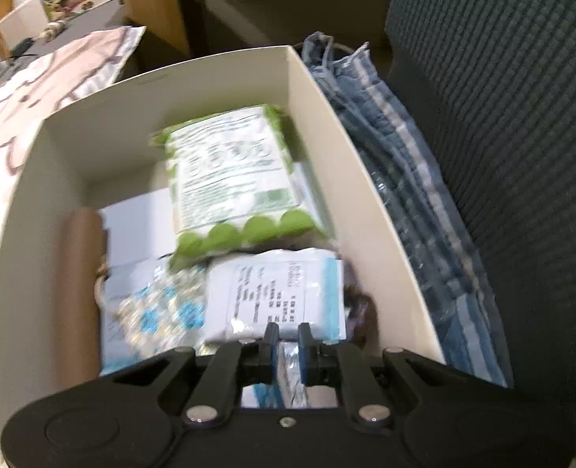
**Estimate the distance that separates point (445, 174) and point (299, 160).
(A) 51.7 cm (B) 100.4 cm (C) 26.7 cm (D) 13.7 cm**
(D) 13.7 cm

**Estimate the distance that separates point (509, 370) and point (527, 355).
(A) 3.3 cm (B) 7.1 cm**
(A) 3.3 cm

**Estimate the distance that separates point (442, 325) and point (96, 275).
(A) 30.8 cm (B) 10.5 cm (C) 17.9 cm**
(A) 30.8 cm

**Which of the two, point (96, 275) or point (380, 268), is further from the camera?
(A) point (96, 275) (B) point (380, 268)**
(A) point (96, 275)

